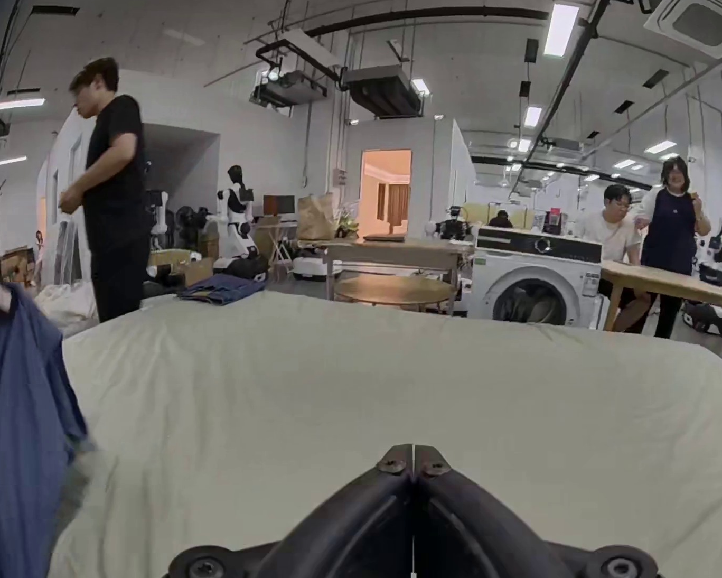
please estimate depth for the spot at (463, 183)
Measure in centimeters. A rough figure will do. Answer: About 686 centimeters
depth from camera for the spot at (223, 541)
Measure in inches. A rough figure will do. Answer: About 8 inches
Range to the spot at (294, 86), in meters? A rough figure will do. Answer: About 4.83 meters
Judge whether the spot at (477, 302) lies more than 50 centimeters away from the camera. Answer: Yes
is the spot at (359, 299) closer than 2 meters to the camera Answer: Yes
